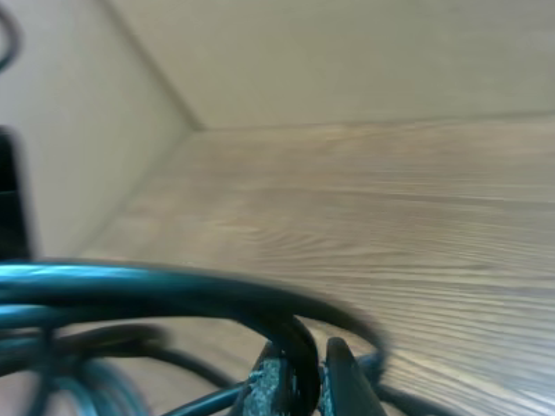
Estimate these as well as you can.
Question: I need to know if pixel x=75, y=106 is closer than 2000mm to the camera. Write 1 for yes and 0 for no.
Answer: 1

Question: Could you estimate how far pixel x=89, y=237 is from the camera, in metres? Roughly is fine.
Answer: 1.05m.

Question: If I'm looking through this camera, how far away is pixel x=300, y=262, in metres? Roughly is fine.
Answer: 0.63m.

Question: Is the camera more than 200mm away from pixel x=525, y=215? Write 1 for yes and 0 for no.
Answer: 1

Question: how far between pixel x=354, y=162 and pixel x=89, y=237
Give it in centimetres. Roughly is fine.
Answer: 65cm.

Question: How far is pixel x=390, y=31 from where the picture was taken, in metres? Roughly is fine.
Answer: 0.62m.

